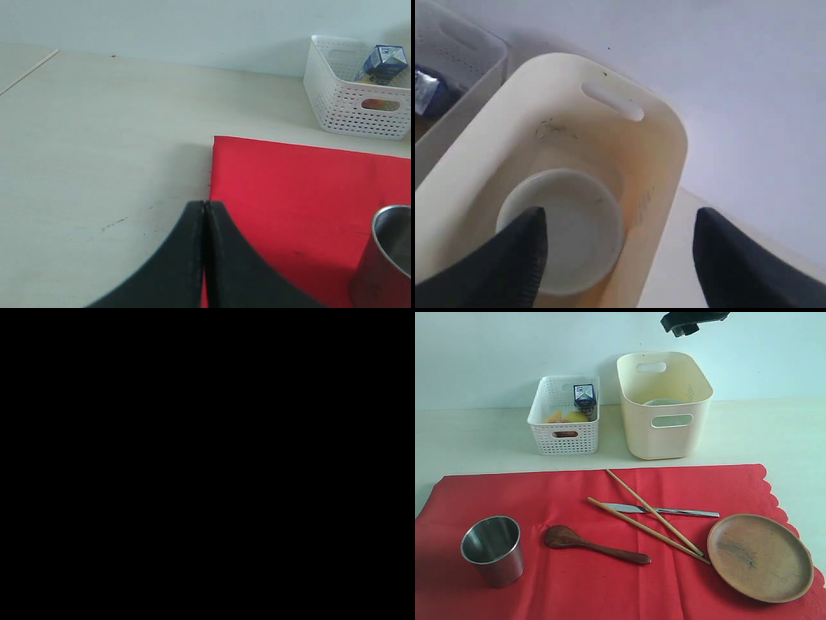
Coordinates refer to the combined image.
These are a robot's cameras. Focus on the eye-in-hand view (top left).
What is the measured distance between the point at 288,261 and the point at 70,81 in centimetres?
46.9

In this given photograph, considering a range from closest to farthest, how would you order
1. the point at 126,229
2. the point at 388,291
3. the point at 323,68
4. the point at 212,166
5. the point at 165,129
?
1. the point at 388,291
2. the point at 126,229
3. the point at 212,166
4. the point at 165,129
5. the point at 323,68

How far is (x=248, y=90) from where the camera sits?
594mm

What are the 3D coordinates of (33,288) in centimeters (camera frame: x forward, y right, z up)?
(26.0, -14.0, -12.2)

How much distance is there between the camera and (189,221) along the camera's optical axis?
0.10 m

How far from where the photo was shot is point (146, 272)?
7.1 cm

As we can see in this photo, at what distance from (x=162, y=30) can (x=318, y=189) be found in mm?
438

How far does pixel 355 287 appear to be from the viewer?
0.26 metres

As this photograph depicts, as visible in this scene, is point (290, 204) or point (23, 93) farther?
point (23, 93)

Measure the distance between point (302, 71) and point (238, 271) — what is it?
0.63m

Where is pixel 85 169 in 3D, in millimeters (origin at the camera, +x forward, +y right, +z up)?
(382, -143, -36)

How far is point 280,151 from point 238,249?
1.118 ft

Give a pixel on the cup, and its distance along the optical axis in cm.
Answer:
[385,256], 21.6 cm

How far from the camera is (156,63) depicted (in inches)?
26.12

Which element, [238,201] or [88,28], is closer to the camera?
[238,201]

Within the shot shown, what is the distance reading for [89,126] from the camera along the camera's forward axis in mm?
457

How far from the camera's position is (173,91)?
0.57 meters

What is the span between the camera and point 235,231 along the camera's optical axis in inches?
3.62

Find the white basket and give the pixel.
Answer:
(346, 102)
